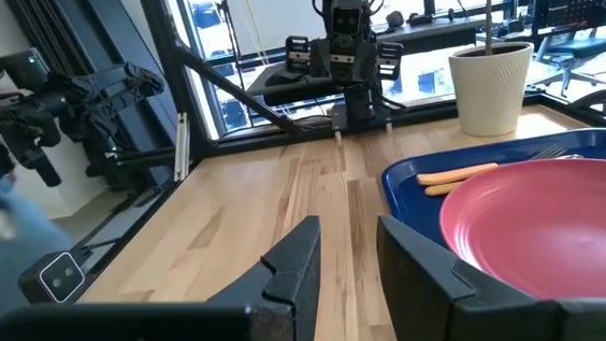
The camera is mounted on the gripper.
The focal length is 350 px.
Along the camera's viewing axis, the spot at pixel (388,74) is 57 centimeters out.
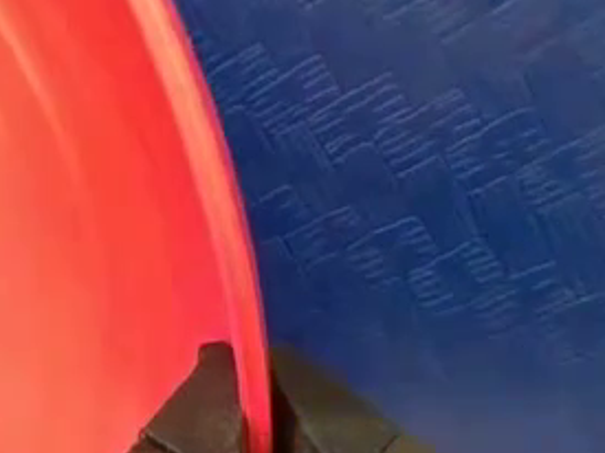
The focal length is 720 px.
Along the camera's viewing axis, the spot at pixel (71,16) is 11 centimeters out.
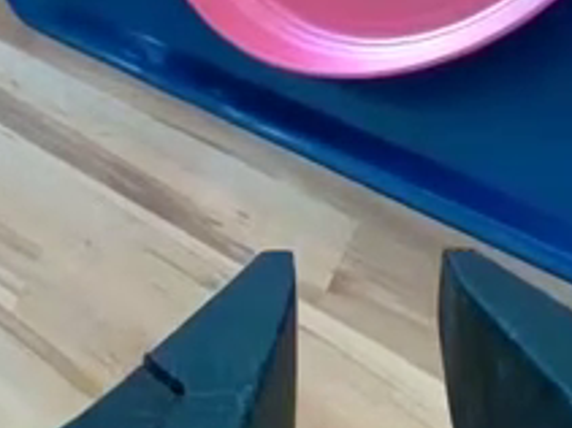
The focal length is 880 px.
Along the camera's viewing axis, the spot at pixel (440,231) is 38 centimeters out.
